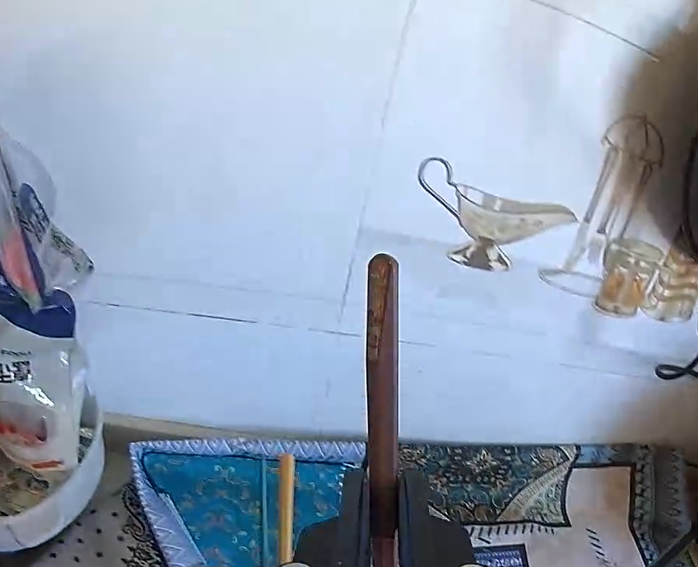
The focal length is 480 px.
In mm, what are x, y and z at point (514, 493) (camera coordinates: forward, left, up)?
(469, -183, -229)

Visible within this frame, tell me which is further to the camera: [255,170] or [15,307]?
[255,170]

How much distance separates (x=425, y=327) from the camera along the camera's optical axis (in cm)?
39.6

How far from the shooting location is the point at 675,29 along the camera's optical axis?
27.0 centimetres

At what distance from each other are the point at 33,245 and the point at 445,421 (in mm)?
386

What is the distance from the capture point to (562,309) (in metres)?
0.39

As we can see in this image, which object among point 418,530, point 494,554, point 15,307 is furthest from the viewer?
point 494,554

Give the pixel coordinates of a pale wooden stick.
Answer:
[286, 508]

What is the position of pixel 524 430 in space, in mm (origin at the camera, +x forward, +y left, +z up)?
(455, -183, -150)

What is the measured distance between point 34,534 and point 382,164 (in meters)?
0.37

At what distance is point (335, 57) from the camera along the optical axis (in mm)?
297

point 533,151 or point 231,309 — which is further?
point 231,309

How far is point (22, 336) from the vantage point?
0.830 ft

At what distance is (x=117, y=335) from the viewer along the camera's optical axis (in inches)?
15.29

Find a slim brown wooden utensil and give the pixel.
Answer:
[384,361]

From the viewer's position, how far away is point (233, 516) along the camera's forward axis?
1.308 ft

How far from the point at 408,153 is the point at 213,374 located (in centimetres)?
25.1

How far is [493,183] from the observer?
33.9cm

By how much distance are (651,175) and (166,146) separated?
1.234 feet
